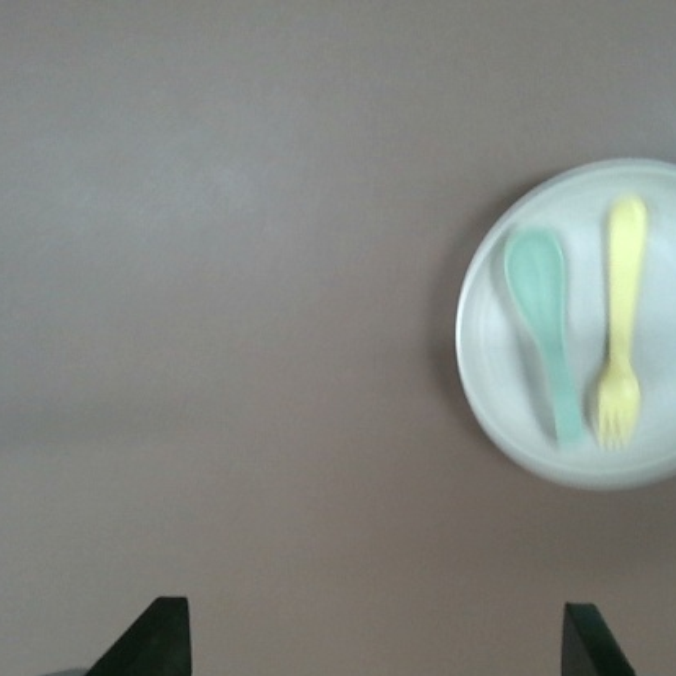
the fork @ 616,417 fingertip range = 11.8 in
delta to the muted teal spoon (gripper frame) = Right by 3.3 in, up by 4.8 in, forward by 9.4 in
